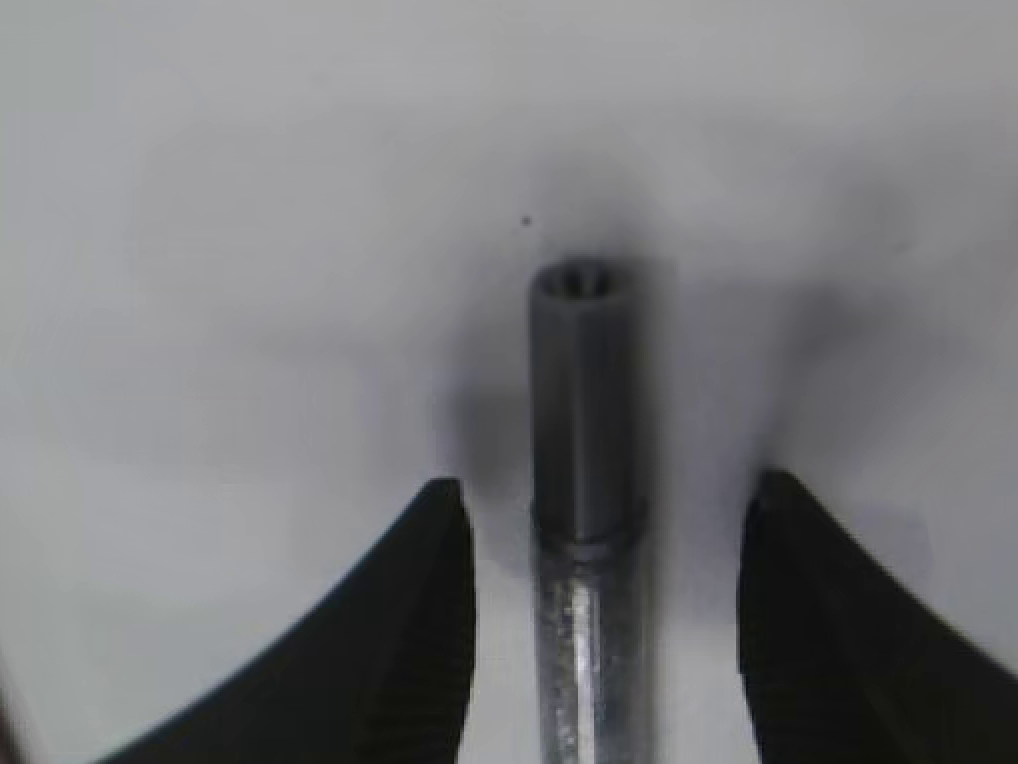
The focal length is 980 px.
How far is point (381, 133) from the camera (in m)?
0.109
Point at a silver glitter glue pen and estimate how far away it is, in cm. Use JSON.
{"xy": [591, 481], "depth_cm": 10.9}
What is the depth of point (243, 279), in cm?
12.0
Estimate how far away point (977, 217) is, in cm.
10.2
